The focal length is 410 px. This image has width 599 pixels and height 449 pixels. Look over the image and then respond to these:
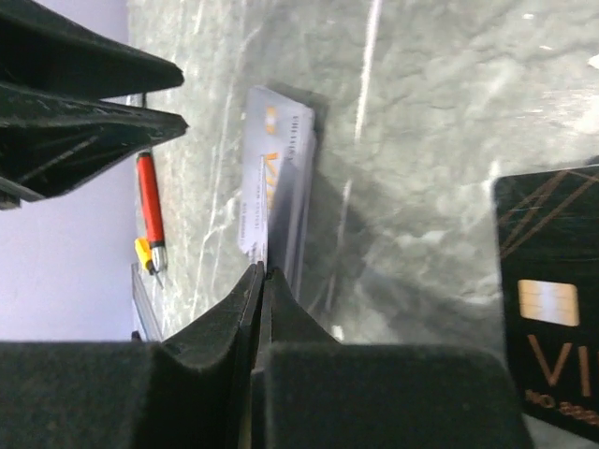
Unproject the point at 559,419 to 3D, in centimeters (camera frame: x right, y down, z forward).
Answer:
(5.5, 4.1, 8.8)

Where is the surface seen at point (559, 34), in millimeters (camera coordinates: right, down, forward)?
(52, -39, 84)

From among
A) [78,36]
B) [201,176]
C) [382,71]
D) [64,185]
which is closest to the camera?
[382,71]

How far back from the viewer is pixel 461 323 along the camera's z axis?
4.39 inches

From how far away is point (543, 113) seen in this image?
8.8 cm

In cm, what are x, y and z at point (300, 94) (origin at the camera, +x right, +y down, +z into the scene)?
(0.0, -5.4, 17.0)

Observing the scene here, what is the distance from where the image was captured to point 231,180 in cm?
25.0

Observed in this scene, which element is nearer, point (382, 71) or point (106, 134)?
point (382, 71)

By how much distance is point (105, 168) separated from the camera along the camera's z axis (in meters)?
0.205

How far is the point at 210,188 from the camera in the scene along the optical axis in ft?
0.948

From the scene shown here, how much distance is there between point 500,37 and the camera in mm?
94

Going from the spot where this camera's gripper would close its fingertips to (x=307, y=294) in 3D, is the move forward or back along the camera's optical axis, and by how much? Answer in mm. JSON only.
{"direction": "forward", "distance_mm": 34}

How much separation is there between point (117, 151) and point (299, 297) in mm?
117

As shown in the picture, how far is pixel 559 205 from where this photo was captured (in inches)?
3.30

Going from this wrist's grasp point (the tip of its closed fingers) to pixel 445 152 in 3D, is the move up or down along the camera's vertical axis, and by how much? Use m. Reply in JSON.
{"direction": "up", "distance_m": 0.037}

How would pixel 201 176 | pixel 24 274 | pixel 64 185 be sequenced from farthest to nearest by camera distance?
pixel 24 274
pixel 201 176
pixel 64 185

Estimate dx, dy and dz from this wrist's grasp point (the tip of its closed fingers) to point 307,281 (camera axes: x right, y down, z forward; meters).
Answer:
(0.016, 0.007, 0.032)

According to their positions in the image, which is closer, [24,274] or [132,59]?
[132,59]

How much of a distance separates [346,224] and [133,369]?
0.125 meters

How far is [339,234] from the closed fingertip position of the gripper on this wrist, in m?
0.032

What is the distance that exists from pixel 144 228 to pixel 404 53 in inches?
20.45

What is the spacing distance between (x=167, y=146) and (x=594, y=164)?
366 mm

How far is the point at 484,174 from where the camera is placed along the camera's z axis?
0.101 m

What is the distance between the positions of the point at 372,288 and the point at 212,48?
0.192 meters

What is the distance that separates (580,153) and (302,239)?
0.367 feet

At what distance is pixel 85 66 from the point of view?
189 mm
